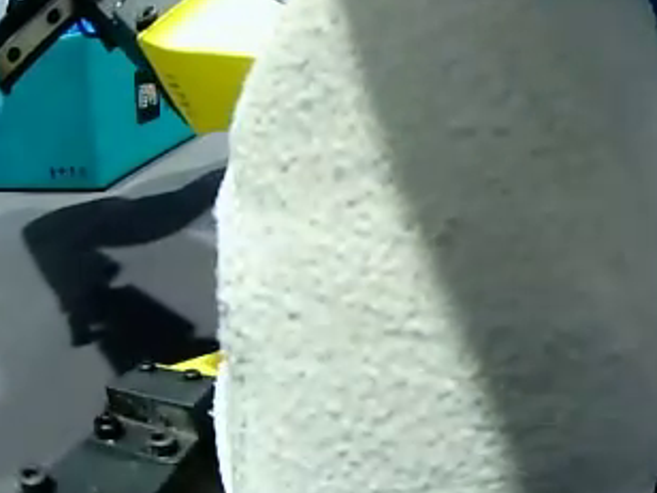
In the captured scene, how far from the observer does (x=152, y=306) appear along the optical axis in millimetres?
211

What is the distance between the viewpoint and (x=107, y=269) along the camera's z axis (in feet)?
0.81

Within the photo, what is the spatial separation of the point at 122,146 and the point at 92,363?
294 millimetres

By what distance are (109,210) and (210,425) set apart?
309 millimetres

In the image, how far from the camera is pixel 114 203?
0.35 m

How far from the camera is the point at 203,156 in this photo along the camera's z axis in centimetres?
48.0

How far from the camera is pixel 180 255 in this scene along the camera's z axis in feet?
0.86

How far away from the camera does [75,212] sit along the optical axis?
0.34 metres

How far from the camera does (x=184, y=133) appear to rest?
549 mm

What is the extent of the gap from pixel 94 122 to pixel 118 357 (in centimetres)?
26.3

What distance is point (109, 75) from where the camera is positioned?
36.5 cm

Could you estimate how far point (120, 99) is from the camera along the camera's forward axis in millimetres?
391

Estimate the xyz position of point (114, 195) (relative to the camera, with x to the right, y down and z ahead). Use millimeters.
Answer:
(-194, -37, 370)

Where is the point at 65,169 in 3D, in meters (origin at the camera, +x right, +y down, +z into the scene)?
(-0.256, -0.059, 0.374)

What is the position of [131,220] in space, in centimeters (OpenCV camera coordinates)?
(-14.9, -1.4, 31.5)
